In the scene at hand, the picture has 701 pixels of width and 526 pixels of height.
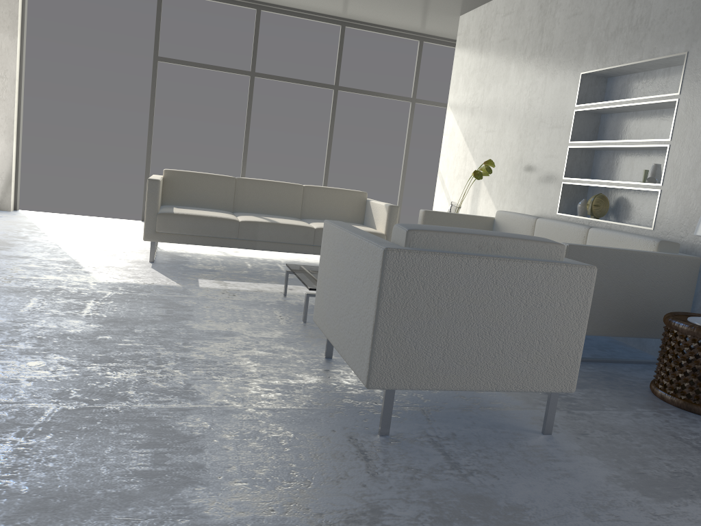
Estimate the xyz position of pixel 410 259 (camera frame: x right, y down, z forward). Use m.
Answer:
(0.18, -0.01, 1.81)

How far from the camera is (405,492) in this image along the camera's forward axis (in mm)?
1577

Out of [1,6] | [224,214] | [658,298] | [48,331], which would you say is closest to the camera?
[48,331]

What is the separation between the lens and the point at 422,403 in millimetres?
2228

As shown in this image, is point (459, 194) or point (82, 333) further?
point (459, 194)

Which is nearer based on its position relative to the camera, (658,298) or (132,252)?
(658,298)

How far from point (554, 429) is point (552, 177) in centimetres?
271

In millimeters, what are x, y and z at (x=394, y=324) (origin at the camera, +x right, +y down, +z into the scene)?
(133, 187, 1831)

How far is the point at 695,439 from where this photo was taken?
2.20 metres

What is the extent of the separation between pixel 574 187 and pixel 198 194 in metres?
2.88

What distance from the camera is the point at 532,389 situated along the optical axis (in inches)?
78.9

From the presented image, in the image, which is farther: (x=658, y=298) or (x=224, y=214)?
(x=224, y=214)

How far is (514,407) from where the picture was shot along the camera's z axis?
2295 millimetres

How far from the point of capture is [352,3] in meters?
6.18

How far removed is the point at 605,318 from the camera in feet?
9.83

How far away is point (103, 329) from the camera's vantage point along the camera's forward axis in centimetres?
263

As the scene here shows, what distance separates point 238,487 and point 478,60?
16.7 feet

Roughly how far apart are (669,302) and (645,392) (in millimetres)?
623

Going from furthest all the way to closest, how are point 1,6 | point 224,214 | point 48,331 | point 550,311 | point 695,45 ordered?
point 1,6 → point 224,214 → point 695,45 → point 48,331 → point 550,311

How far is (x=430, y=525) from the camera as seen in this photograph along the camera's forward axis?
144 cm

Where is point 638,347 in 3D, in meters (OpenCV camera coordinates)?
(1.66, 0.49, 3.50)

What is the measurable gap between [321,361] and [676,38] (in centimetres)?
271

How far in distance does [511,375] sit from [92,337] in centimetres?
168
